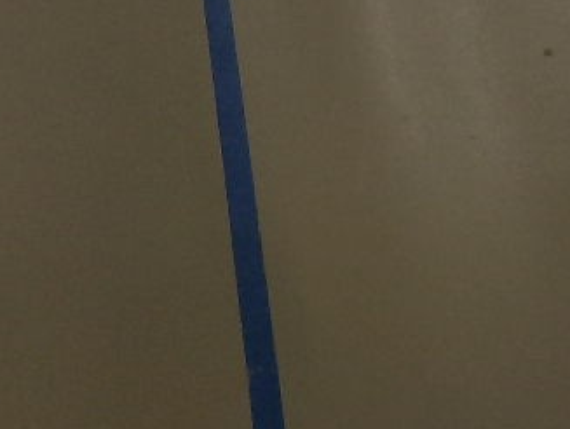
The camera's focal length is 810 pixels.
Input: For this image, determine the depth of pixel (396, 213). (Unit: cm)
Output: Pixel (396, 213) has a depth from the camera of 28.4 cm.
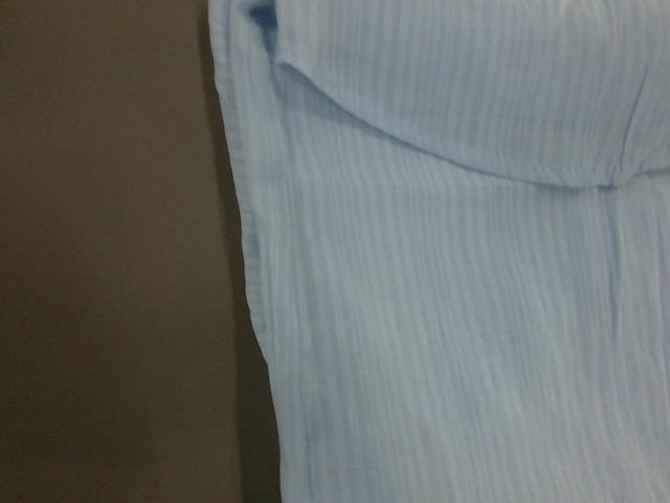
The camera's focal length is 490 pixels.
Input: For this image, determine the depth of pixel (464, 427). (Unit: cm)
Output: Pixel (464, 427) has a depth from the camera of 19.9 cm.
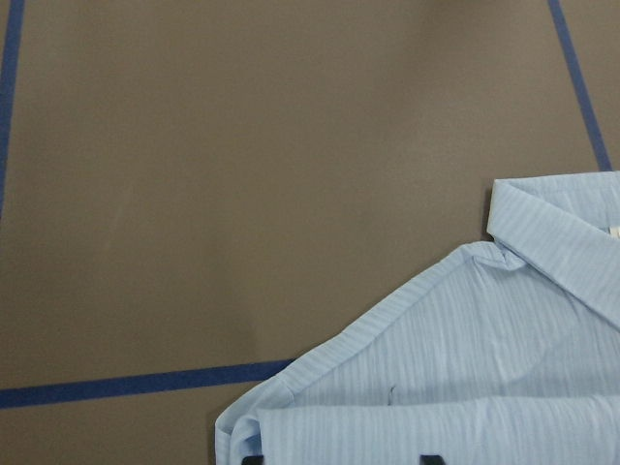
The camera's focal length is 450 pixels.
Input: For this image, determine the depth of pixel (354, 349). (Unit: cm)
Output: Pixel (354, 349) has a depth from the camera of 25.9 cm.
